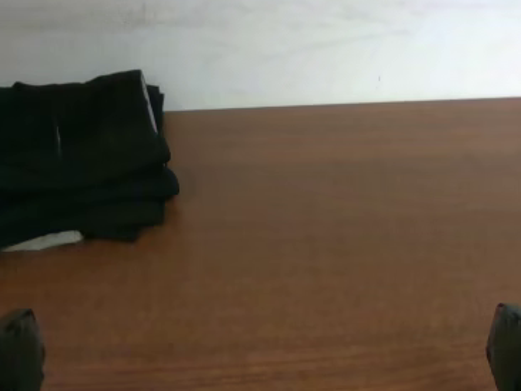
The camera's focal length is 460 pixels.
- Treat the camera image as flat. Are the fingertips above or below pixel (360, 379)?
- Above
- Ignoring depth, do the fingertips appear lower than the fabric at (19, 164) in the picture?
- Yes
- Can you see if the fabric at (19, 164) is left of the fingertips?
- Yes
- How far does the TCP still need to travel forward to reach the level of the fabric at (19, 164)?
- About 30.1cm
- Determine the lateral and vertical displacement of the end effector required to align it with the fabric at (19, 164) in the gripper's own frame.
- Left by 22.6cm; down by 10.7cm
